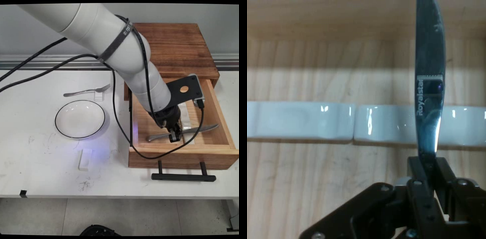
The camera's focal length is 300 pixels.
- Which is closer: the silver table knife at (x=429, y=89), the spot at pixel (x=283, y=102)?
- The silver table knife at (x=429, y=89).
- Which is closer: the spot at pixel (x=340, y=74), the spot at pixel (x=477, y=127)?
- The spot at pixel (x=477, y=127).
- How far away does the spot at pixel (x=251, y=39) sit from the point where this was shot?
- 299 millimeters.
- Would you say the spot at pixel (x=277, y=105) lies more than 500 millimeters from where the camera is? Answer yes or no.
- No.
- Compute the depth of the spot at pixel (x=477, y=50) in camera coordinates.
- 266 millimeters.
